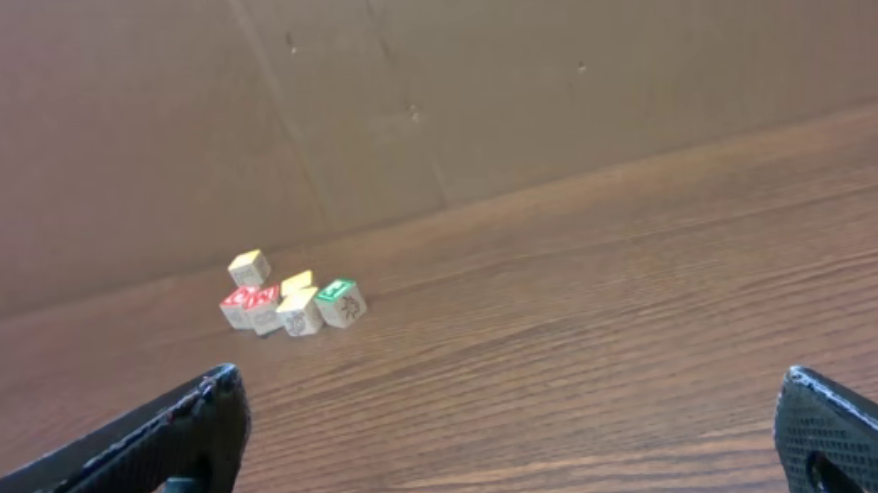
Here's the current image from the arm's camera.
How long would a straight line from the cube at 249,270 to the block at 341,306 be?
Answer:
19.0 centimeters
Ignore everything else; how wide is the block at 341,306?
Answer:
3.8 centimeters
i need the depth for the block at 341,306
Answer:
48.2 centimeters
